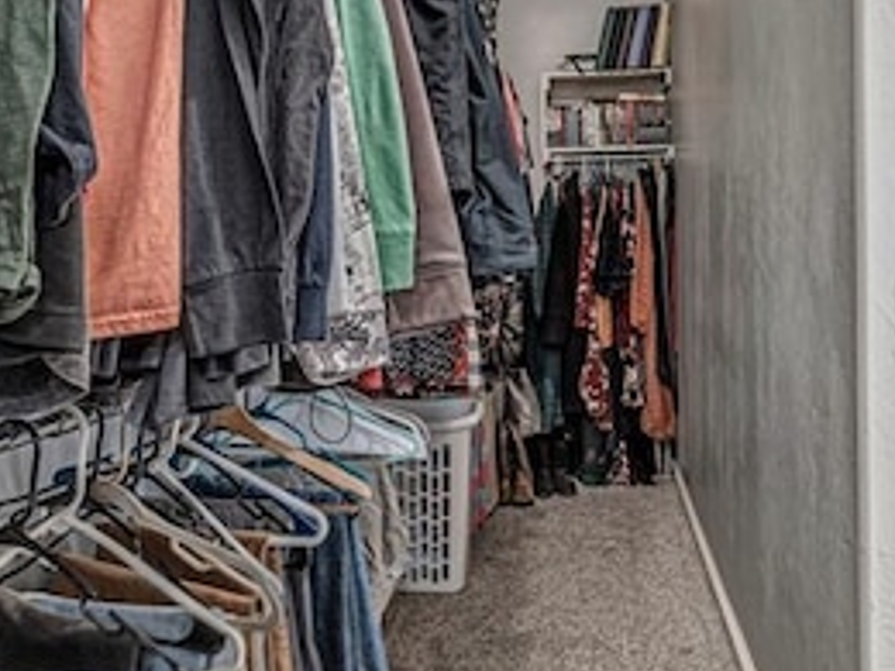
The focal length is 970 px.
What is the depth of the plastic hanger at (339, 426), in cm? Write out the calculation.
Edge pixels: (259, 400), (427, 453)
True size ≈ 34.4 cm
Size in the image = √((427 - 259)² + (453 - 400)²) = 176 px
Depth = focal length × true size / size in the image = 970 × 34.4 / 176 = 189.6 cm
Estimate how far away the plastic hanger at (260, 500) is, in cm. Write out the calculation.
Edge pixels: (173, 442), (314, 548)
True size ≈ 25.4 cm
Size in the image = √((314 - 173)² + (548 - 442)²) = 176 px
Depth = focal length × true size / size in the image = 970 × 25.4 / 176 = 140.0 cm
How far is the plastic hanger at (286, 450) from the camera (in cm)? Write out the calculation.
Edge pixels: (215, 411), (376, 498)
True size ≈ 29.7 cm
Size in the image = √((376 - 215)² + (498 - 411)²) = 183 px
Depth = focal length × true size / size in the image = 970 × 29.7 / 183 = 157.4 cm
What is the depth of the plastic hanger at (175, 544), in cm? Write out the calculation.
Edge pixels: (91, 501), (284, 606)
True size ≈ 26.1 cm
Size in the image = √((284 - 91)² + (606 - 501)²) = 220 px
Depth = focal length × true size / size in the image = 970 × 26.1 / 220 = 115.1 cm
